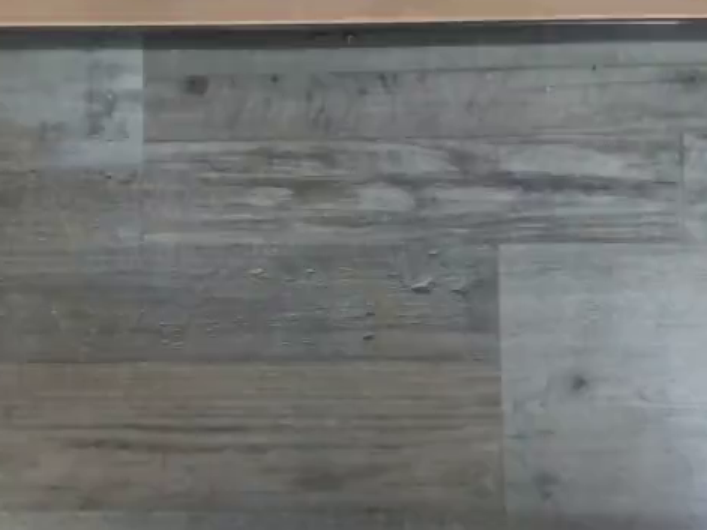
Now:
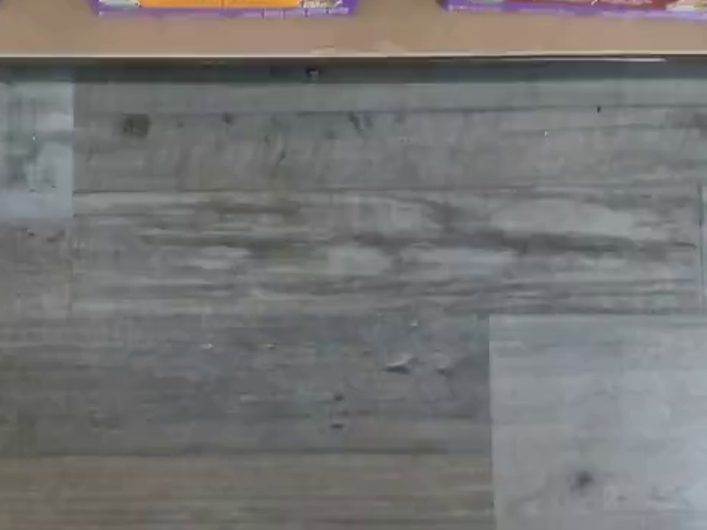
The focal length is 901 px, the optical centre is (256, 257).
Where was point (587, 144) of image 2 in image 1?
[584, 98]
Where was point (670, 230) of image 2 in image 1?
[655, 170]
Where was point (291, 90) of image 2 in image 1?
[329, 53]
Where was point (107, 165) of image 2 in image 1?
[172, 119]
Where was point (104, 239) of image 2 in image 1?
[170, 181]
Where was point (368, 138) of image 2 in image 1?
[395, 95]
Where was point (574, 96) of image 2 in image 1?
[572, 56]
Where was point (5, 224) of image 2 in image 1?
[86, 169]
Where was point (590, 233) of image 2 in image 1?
[586, 173]
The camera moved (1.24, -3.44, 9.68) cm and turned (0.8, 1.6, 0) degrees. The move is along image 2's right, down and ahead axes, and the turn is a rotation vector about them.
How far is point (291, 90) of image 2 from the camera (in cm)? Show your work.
In image 1: (329, 53)
Lens distortion: small
Without the rotation = (329, 53) rotated by (-0.8, -1.6, 0) degrees = (304, 67)
Disparity in y = 67 − 90 = -23 px
Pixels from centre = 67 − 257 = -190 px
Depth = (focal length × move down − pixels from centre × move ahead) ÷ disparity = (901 × (-3.44) − (-190) × 9.68) ÷ (-23) = (-3099.44 − (-1839.2)) ÷ (-23) = -1260.24 ÷ (-23) = 54.8 cm
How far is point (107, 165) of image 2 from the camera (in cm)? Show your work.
In image 1: (172, 119)
Lens distortion: small
Without the rotation = (172, 119) rotated by (-0.8, -1.6, 0) degrees = (147, 131)
Disparity in x = 147 − 107 = 40 px
Pixels from centre = 147 − 256 = -109 px
Depth = (focal length × move right − pixels from centre × move ahead) ÷ disparity = (901 × 1.24 − (-109) × 9.68) ÷ 40 = (1117.24 − (-1055.12)) ÷ 40 = 2172.36 ÷ 40 = 54.3 cm
